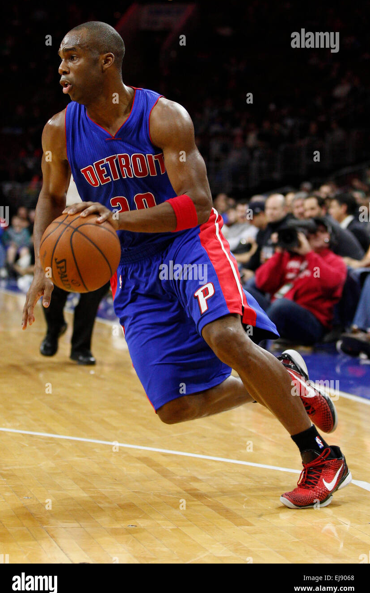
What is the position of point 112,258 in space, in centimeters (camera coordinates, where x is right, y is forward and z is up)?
(-28, 280, 15)

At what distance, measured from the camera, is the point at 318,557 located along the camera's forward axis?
2479 mm

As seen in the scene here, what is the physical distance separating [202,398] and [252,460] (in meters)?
0.65

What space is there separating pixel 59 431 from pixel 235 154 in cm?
1242

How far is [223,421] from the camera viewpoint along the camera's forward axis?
4559mm

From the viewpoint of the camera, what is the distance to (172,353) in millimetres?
3241

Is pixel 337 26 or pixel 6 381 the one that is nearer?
pixel 6 381

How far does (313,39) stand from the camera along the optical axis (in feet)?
67.8

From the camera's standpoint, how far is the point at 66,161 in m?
3.36

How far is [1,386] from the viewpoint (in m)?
5.39

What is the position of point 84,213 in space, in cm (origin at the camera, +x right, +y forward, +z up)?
(-37, 268, 31)

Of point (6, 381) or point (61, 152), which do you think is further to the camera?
point (6, 381)

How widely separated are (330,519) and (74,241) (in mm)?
1511

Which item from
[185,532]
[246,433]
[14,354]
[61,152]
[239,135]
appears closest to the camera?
[185,532]

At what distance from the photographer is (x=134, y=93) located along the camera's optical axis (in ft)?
10.8

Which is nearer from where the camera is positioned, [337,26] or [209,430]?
[209,430]

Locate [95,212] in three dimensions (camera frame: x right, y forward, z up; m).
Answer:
(-0.34, 2.72, 0.32)

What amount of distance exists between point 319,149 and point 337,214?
22.3ft

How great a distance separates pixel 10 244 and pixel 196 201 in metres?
12.5

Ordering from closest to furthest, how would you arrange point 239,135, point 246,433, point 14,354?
point 246,433
point 14,354
point 239,135

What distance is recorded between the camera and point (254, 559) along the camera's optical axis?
245 centimetres

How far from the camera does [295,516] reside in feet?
9.70

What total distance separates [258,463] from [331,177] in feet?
37.9
